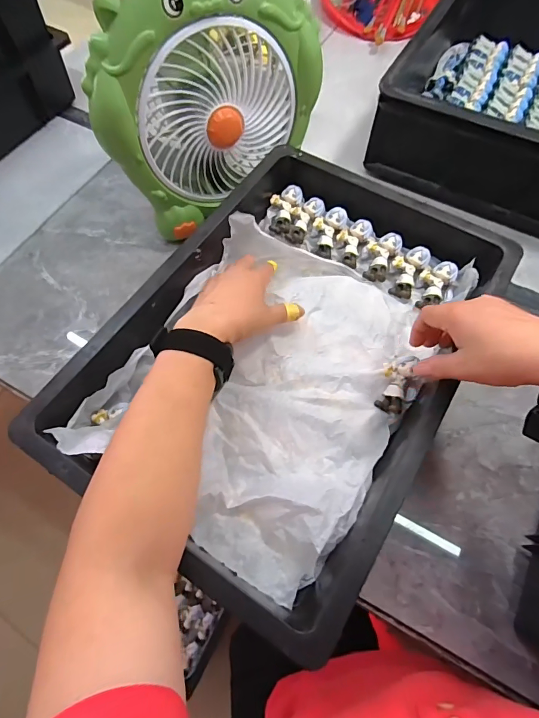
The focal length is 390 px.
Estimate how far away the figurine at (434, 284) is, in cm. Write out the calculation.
Opposite edges: (438, 263), (438, 304)
Actual size ~ 4.8 cm
Size in pixels = 304 - 263 = 41 px
Depth = focal length * actual size / size in pixels = 390 * 4.8 / 41 = 45.7 cm
